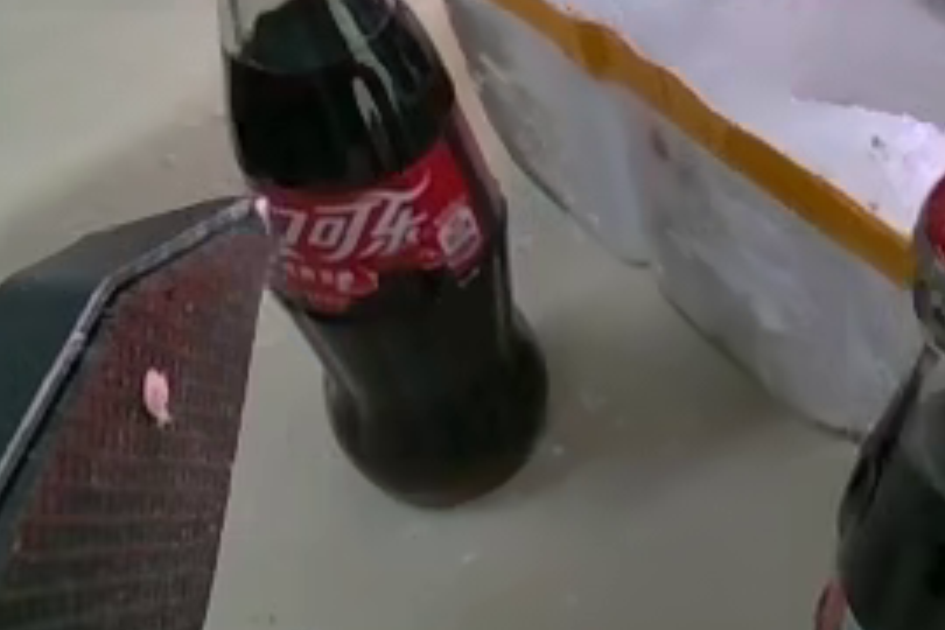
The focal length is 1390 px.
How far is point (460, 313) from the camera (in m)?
0.308
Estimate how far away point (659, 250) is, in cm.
34.3
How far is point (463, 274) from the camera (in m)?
0.303
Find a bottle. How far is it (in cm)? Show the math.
Pixel: (351, 141)
Opposite edges: (246, 177), (459, 119)
Apparent size = sqrt((459 - 246)**2 + (177 - 119)**2) = 221 px
Actual size ~ 4.6 cm
Distance = focal length * actual size / apparent size = 1390 * 4.6 / 221 = 28.9 cm
